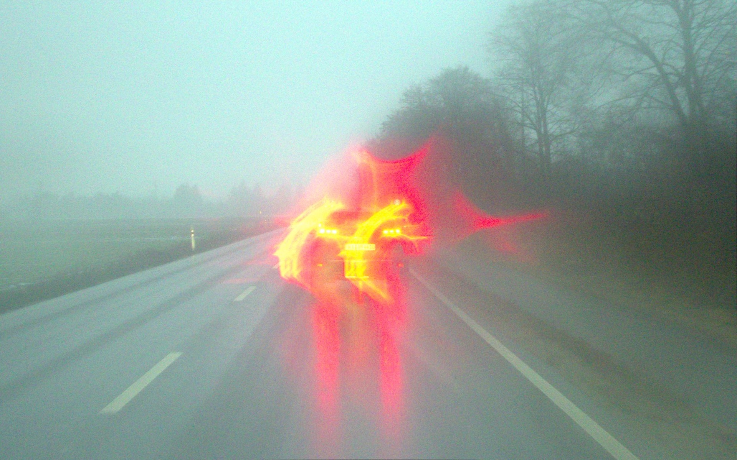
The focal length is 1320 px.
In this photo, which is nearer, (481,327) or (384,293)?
(481,327)

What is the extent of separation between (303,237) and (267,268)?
79 cm

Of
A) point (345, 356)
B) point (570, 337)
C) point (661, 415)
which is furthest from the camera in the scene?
point (345, 356)

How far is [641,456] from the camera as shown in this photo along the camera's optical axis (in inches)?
318

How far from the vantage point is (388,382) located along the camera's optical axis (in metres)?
22.1

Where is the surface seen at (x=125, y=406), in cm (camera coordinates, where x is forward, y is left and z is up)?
(1024, 187, -140)

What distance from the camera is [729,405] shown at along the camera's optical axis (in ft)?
37.7

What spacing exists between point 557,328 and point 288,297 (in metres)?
5.45

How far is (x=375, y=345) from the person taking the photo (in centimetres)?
2212

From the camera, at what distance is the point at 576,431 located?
9.64m

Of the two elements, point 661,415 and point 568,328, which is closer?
point 661,415

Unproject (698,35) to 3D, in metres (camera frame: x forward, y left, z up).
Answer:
(39.35, -9.96, 5.64)

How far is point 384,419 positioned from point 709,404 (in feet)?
36.7

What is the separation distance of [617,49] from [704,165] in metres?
14.5

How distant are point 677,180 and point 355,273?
26.8ft

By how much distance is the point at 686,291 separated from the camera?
85.6 feet

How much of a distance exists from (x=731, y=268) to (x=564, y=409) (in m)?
13.1

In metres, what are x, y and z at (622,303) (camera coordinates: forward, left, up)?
(25.61, -4.98, -1.51)

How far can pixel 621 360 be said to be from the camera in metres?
14.4

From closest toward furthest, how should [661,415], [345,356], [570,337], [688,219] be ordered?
[661,415] < [570,337] < [345,356] < [688,219]

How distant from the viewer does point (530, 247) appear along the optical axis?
45.2 meters

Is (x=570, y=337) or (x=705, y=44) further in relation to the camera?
(x=705, y=44)

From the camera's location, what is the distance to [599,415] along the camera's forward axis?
941cm
